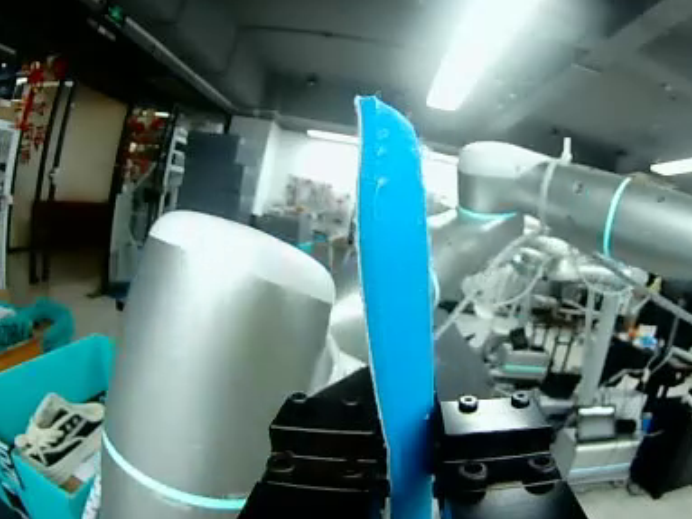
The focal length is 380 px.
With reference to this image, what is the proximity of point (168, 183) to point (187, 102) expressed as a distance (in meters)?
1.224

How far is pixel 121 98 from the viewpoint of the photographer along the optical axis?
10.975 ft

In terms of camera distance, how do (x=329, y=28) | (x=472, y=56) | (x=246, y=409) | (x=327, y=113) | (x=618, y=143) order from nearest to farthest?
(x=246, y=409) → (x=472, y=56) → (x=329, y=28) → (x=618, y=143) → (x=327, y=113)

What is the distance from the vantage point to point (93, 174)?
3.261 metres

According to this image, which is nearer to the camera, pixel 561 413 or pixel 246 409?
pixel 246 409

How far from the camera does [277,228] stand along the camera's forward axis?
1.965m

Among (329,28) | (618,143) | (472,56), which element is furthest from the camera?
(618,143)

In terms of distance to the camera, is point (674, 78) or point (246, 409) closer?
point (246, 409)

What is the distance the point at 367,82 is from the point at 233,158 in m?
2.769

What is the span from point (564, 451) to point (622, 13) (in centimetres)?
240.2

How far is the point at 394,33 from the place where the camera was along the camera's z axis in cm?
275.2

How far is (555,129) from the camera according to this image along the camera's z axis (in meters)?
3.694

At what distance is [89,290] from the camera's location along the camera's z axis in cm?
338.8

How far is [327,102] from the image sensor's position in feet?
15.017

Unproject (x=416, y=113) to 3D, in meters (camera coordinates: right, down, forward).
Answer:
(0.813, -1.749, 4.279)

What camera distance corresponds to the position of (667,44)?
158.2 centimetres

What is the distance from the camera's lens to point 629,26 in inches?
52.99

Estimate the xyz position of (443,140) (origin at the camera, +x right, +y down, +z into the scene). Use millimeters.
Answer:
(1206, -1498, 4524)

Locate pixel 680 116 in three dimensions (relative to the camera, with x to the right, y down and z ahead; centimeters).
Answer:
(296.5, -125.3, 226.8)

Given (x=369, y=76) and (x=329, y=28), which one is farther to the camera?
(x=369, y=76)

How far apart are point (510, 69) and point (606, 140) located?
1.754 metres

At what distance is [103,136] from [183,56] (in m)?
1.180

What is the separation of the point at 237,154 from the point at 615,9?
226.0cm
